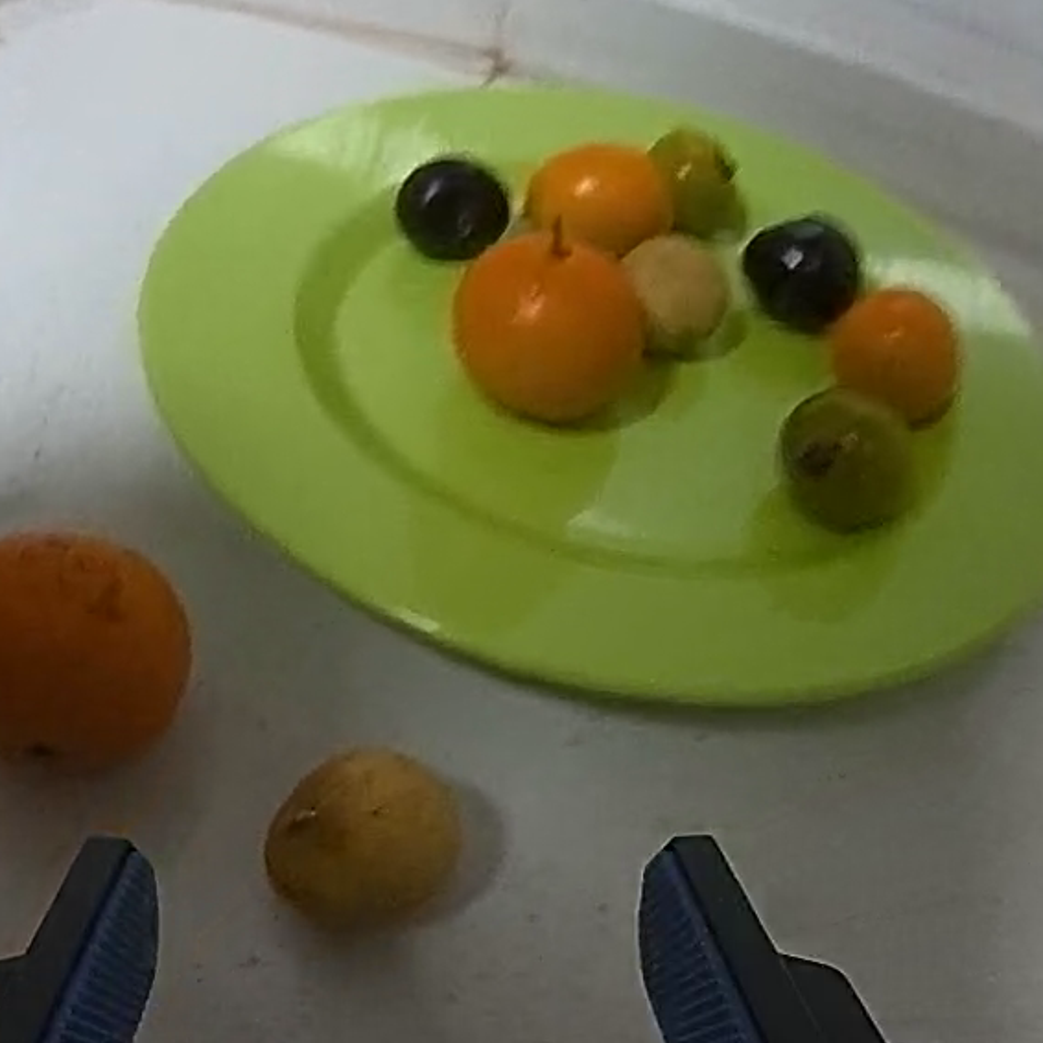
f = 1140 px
Someone meant to say 'the right one' of the tan fruit located at (365, 835) and the orange located at (58, 647), as the camera sees them, but said 'the left one' by mistake. Which did they intend, the tan fruit located at (365, 835) or the orange located at (58, 647)? Answer: the tan fruit
Suppose a bug flipped the camera feed horizontally. Would the orange located at (58, 647) then show up to the left or right of the tan fruit located at (365, 835)? Answer: right
If the photo were rotated 90 degrees clockwise, which would be further right: the orange located at (58, 647) or the tan fruit located at (365, 835)? Answer: the orange
